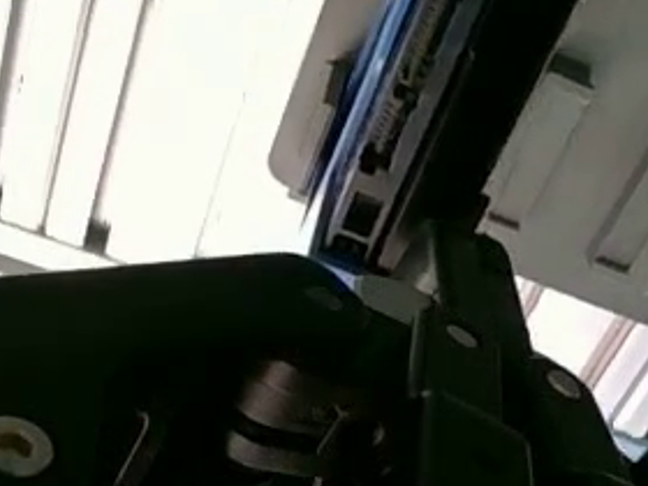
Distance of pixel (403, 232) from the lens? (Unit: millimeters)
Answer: 166mm.
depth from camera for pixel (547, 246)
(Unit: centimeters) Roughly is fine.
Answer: 33cm.
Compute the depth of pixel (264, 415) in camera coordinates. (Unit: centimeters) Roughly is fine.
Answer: 11cm.
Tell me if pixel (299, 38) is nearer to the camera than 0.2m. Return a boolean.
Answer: False
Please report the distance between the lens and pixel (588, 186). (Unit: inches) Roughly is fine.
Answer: 12in.
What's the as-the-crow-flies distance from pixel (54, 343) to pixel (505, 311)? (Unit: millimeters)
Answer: 73mm.
